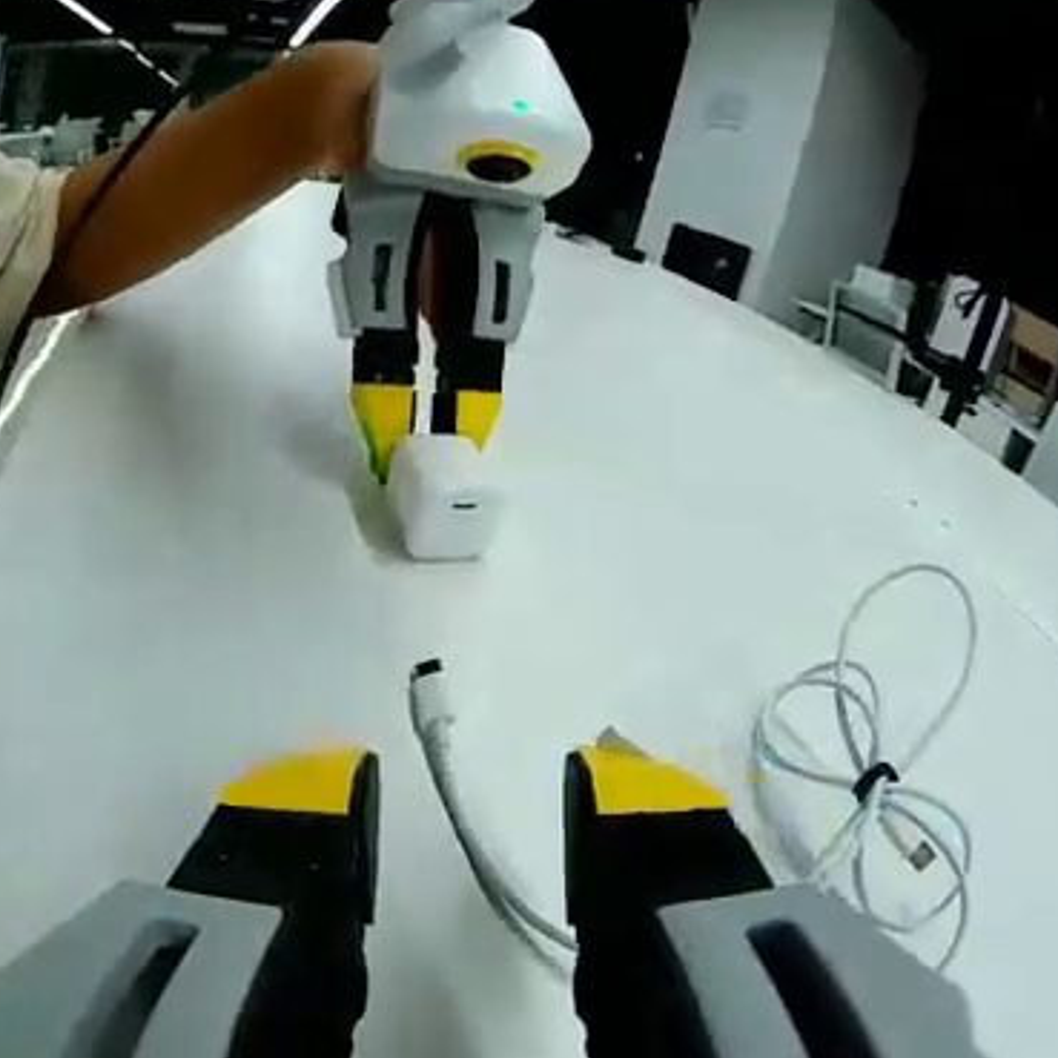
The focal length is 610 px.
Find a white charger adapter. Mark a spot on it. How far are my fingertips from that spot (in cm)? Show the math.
Where the fingertips would meet: pixel (518, 703), depth ~ 12.8 cm
White charger adapter: pixel (442, 500), depth ~ 21.1 cm
Ahead = object depth - fingertip depth = 21.1 - 12.8 = 8.3 cm
Right of the fingertips ~ -2.0 cm
Down from the fingertips ~ -4.0 cm
Distance = sqrt(ahead**2 + right**2 + down**2) = sqrt(8.3**2 + (-2.0)**2 + (-4.0)**2) = 9.4 cm
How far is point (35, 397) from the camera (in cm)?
25.6
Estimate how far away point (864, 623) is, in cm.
24.9
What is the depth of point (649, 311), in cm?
84.7
